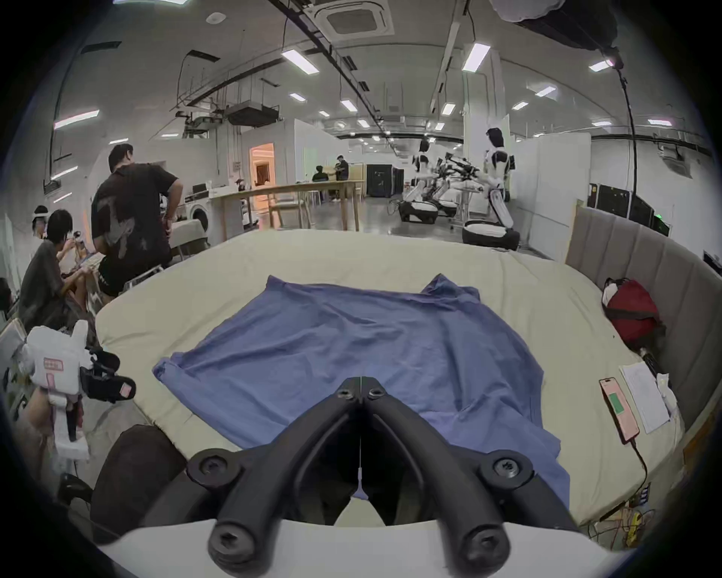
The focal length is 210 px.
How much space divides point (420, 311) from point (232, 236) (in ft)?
9.348

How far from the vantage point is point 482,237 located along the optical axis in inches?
83.79

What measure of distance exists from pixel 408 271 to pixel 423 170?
3.319m

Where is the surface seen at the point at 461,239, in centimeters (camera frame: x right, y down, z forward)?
(143.0, -70.9, 278.6)

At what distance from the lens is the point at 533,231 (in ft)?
7.876

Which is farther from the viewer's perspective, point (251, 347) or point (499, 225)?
point (499, 225)

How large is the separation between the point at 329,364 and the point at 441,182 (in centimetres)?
508.6

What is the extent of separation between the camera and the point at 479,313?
426 millimetres

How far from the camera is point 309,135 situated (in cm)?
613.3

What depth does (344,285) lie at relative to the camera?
59.1cm

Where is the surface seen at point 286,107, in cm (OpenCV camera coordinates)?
(-274.9, -671.1, 568.1)

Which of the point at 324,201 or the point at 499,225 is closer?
the point at 499,225

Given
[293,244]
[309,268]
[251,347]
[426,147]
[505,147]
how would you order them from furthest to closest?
1. [426,147]
2. [505,147]
3. [293,244]
4. [309,268]
5. [251,347]

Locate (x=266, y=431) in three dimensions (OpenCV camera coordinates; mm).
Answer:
(-123, 185, 221)

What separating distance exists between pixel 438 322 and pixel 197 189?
7.870m

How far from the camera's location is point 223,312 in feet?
1.524

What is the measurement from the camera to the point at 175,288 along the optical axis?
583 mm

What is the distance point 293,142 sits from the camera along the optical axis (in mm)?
5610

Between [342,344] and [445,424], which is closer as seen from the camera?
[445,424]

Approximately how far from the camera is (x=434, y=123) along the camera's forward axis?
242.64 inches

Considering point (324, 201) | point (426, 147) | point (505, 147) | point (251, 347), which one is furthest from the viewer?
point (324, 201)

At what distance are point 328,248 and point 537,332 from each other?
2.653 feet

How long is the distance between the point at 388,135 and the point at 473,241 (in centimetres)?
678.9
